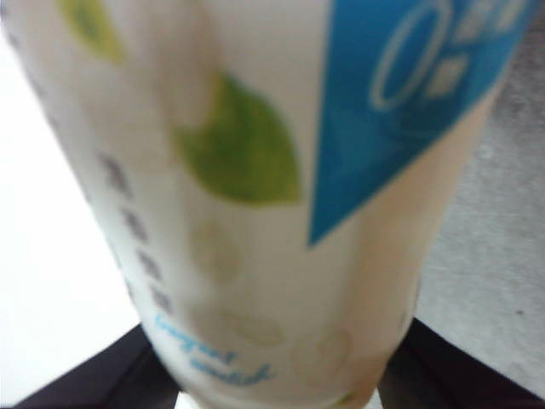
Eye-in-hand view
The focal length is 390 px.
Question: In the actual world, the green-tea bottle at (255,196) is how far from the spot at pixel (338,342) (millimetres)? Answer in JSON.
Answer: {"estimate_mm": 33}

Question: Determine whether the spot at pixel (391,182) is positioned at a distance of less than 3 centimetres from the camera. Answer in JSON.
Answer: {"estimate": false}

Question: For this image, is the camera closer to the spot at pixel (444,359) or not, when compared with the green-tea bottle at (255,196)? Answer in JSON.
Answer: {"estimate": false}

